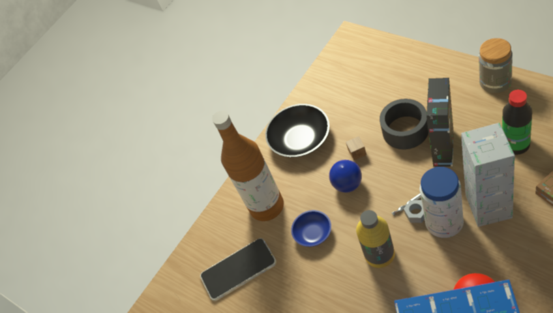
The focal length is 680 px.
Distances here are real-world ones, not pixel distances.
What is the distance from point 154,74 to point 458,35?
1.22m

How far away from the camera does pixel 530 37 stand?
239.5cm

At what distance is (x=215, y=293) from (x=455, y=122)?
605 mm

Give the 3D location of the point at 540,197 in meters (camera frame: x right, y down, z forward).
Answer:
(0.493, 0.076, 1.262)

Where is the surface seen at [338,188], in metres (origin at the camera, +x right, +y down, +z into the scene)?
(0.123, 0.064, 1.349)

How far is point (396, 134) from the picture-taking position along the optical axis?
1.37 meters

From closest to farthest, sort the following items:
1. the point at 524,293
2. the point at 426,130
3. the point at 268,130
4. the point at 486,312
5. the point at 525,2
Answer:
the point at 486,312, the point at 524,293, the point at 426,130, the point at 268,130, the point at 525,2

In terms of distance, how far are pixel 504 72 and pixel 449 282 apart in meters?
0.45

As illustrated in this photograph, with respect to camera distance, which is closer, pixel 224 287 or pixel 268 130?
pixel 224 287

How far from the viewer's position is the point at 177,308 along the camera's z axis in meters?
1.33

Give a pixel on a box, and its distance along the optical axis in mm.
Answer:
(488, 174), 1127 mm

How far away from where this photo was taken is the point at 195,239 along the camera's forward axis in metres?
1.41

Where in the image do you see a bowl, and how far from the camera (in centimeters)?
(311, 228), 134.8 centimeters

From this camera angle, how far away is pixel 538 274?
1.18 metres

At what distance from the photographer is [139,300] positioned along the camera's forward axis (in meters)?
1.36

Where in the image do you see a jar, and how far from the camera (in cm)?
[495, 65], 135.5 cm

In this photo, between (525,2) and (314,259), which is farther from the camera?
(525,2)

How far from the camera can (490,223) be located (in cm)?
125.7

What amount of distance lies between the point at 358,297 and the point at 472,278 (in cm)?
21.5

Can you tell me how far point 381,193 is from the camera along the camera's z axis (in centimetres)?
135.8
